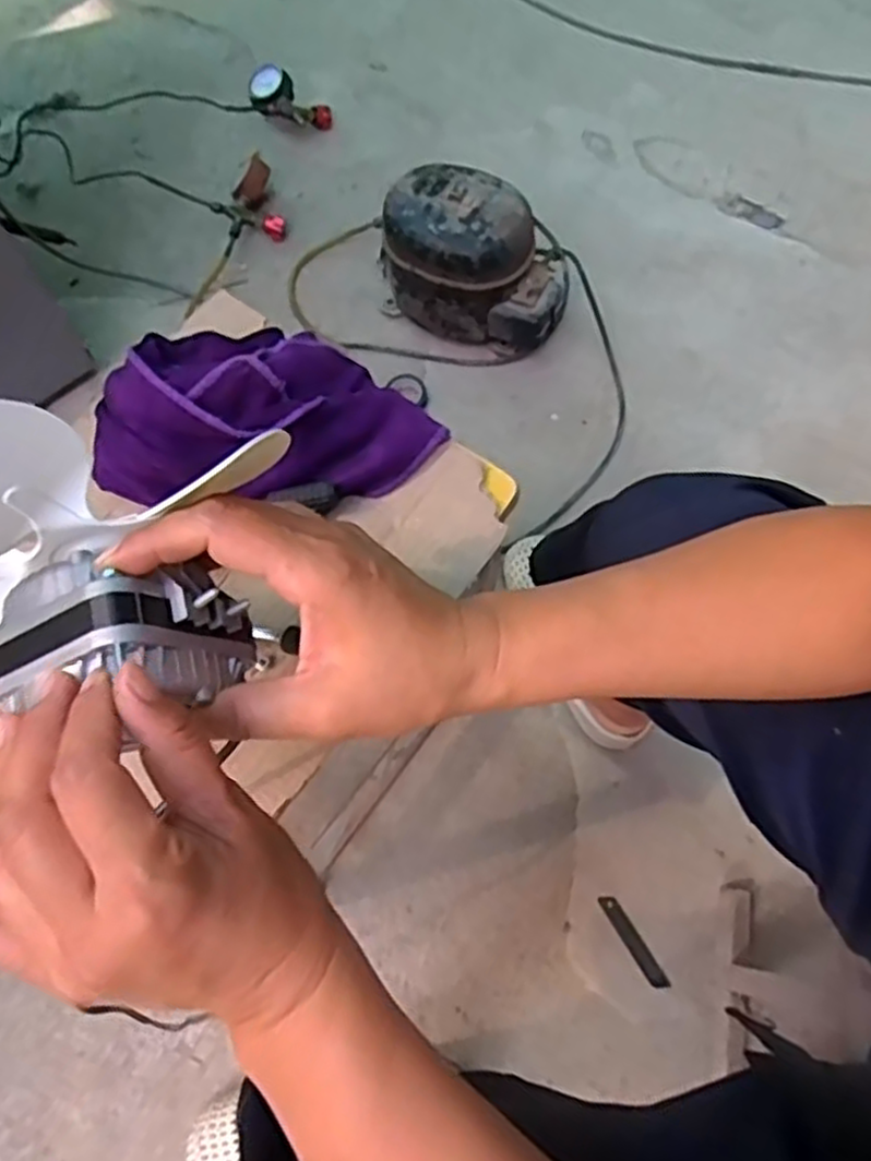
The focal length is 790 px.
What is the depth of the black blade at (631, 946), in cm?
79.5
